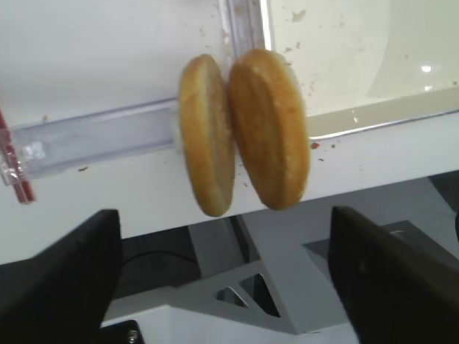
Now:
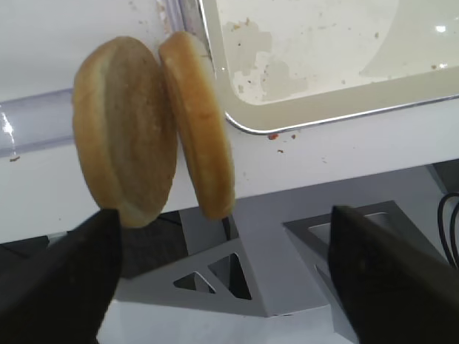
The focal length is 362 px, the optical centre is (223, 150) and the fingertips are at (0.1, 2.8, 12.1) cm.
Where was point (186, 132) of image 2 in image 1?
[269, 126]
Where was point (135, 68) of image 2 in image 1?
[215, 80]
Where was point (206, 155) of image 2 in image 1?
[292, 143]
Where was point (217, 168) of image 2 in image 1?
[300, 155]
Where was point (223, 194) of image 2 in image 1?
[302, 180]
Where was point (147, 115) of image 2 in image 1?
[221, 119]
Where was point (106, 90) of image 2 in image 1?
[207, 92]
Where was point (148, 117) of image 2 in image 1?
[222, 122]
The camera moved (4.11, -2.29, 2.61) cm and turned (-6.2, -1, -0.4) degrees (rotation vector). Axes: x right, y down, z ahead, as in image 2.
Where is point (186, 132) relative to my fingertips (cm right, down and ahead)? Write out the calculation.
Same point in image 1: (269, 126)
Lens distortion: small
With the camera's turn undone = (269, 126) rotated by (6.2, 1, 0.4) degrees = (276, 86)
Parallax in x = 276 − 186 = 90 px
Pixels from centre = 276 − 223 = 53 px
Depth = (focal length × move right − pixels from centre × move ahead) / parallax = (362 × 4.11 − 53 × 2.61) / 90 = (1487.82 − 138.33) / 90 = 1349.49 / 90 = 15.0 cm
Right of the camera = (x − centre x) × depth / focal length = (186 − 223) × 15.0 / 362 = -1.5 cm
Down from the camera = (y − centre y) × depth / focal length = (132 − 150) × 15.0 / 362 = -0.7 cm
From the fingertips = (right, down, depth) − fingertips = (-1.5, -0.7, 15.0) − (0.1, 2.8, 12.1) = (-1.6, -3.5, 2.9) cm
If I closed now, would that point be between the fingertips? no
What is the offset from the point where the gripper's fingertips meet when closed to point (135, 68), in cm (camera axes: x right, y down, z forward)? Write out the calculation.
Same point in image 1: (215, 80)
Lens distortion: small
With the camera's turn undone = (215, 80) rotated by (6.2, 1, 0.4) degrees = (222, 38)
Parallax in x = 222 − 135 = 87 px
Pixels from centre = 222 − 223 = -1 px
Depth = (focal length × move right − pixels from centre × move ahead) / parallax = (362 × 4.11 − (-1) × 2.61) / 87 = (1487.82 − (-2.61)) / 87 = 1490.43 / 87 = 17.1 cm
Right of the camera = (x − centre x) × depth / focal length = (135 − 223) × 17.1 / 362 = -4.2 cm
Down from the camera = (y − centre y) × depth / focal length = (68 − 150) × 17.1 / 362 = -3.9 cm
From the fingertips = (right, down, depth) − fingertips = (-4.2, -3.9, 17.1) − (0.1, 2.8, 12.1) = (-4.3, -6.7, 5.0) cm
If I closed now, would that point be between the fingertips? no
